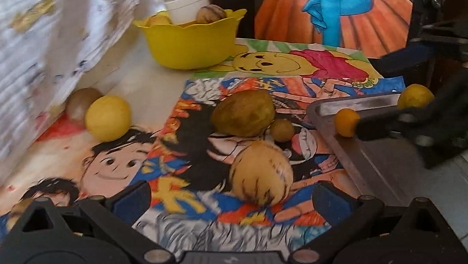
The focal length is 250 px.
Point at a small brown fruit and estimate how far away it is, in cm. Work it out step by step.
Position in the image: (211, 13)
Endpoints: (196, 18), (223, 9)
Apparent span = √((223 − 196)² + (18 − 9)²) = 28 px
Actual span ≈ 4.7 cm
Depth = focal length × actual span ÷ apparent span = 250 × 4.7 ÷ 28 = 42.0 cm
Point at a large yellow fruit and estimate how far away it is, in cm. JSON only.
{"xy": [109, 115], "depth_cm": 26.8}
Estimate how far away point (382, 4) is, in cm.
71.0
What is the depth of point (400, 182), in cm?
21.0
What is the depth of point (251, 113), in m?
0.265
